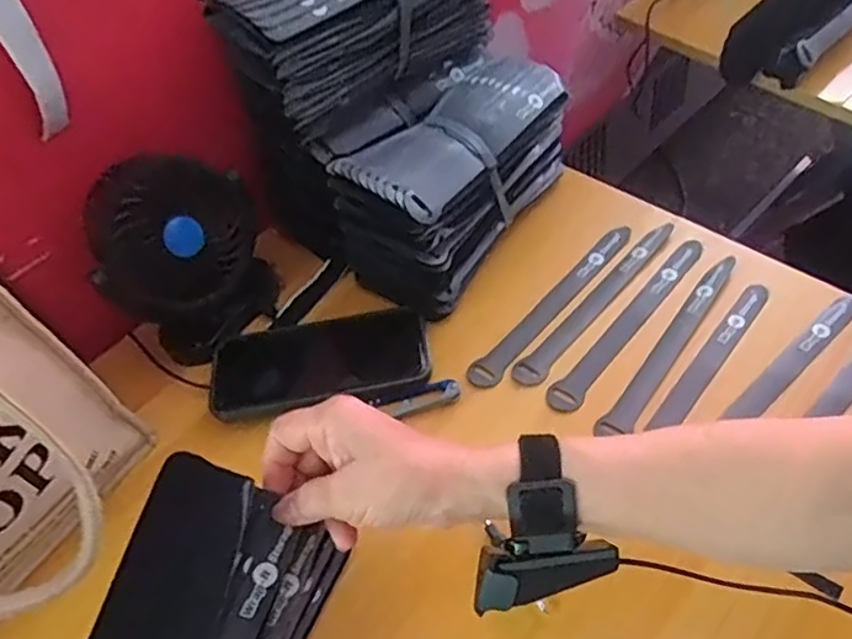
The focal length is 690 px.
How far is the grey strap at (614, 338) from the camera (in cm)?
53.9
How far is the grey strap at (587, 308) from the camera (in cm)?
55.0
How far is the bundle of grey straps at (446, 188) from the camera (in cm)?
56.6
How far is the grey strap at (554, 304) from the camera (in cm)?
55.2
